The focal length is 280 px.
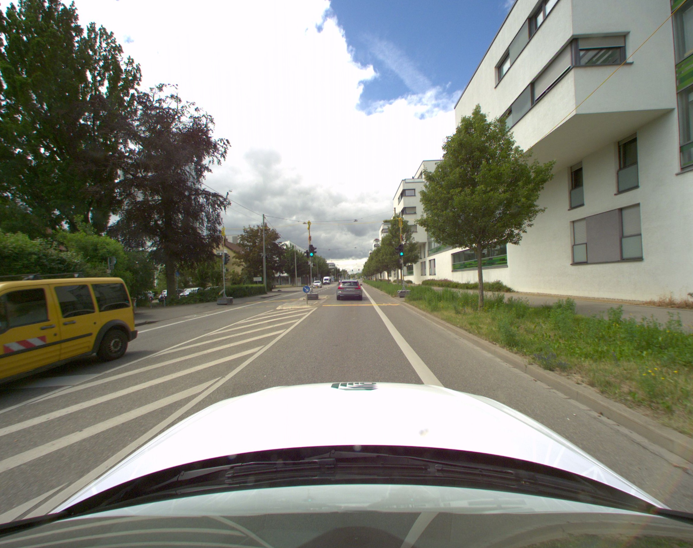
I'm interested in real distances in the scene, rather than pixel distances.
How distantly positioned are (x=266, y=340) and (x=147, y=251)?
21.2 meters

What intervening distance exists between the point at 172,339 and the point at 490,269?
76.1ft

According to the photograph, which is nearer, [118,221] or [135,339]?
[135,339]

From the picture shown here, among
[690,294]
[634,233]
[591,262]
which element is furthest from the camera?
[591,262]

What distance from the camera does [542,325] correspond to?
7081mm

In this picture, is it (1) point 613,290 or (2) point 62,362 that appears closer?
(2) point 62,362

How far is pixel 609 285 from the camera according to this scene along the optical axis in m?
12.3

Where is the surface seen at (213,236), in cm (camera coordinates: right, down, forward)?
(-1460, -407, 3048)

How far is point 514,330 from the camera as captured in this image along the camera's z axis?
637 centimetres

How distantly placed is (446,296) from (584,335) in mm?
8358

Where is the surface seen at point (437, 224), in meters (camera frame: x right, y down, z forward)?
(3.37, -1.79, 10.19)

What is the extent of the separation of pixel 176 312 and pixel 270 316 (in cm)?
800

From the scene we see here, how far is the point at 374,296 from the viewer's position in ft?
78.0

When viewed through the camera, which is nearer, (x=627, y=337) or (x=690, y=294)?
(x=627, y=337)

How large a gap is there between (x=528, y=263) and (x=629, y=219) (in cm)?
683

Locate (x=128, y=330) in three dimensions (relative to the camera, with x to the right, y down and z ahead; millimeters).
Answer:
(-5019, 1290, 6372)

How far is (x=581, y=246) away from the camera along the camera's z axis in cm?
1387

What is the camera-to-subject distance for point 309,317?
36.6 ft

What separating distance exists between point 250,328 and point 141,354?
3213 millimetres

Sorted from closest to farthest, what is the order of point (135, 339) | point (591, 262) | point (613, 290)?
point (135, 339), point (613, 290), point (591, 262)

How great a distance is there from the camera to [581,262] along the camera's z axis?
553 inches

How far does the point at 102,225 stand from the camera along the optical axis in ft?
85.7

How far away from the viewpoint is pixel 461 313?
381 inches
